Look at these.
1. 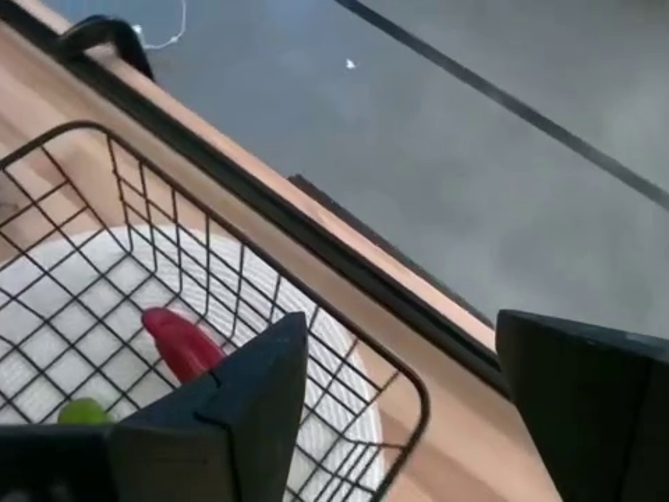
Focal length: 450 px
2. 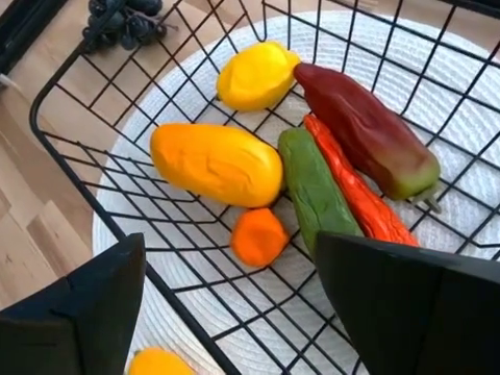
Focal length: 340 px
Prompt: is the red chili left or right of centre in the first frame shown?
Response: Left.

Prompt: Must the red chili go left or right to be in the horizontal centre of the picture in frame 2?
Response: Left.

